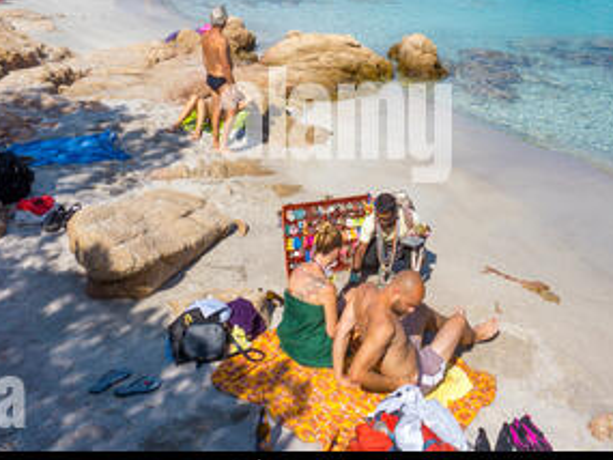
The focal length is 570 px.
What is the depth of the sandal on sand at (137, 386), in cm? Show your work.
Edges: (113, 390), (161, 382)
Actual span: about 35.3 cm
Span in pixels = sqrt((161 - 113)^2 + (390 - 382)^2) = 49 px
Depth = focal length * actual span / span in pixels = 570 * 35.3 / 49 = 410.6 cm
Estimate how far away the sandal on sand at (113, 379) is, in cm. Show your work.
Edges: (89, 393), (129, 369)
Actual span: about 34.4 cm
Span in pixels = sqrt((129 - 89)^2 + (393 - 369)^2) = 47 px
Depth = focal length * actual span / span in pixels = 570 * 34.4 / 47 = 417.2 cm
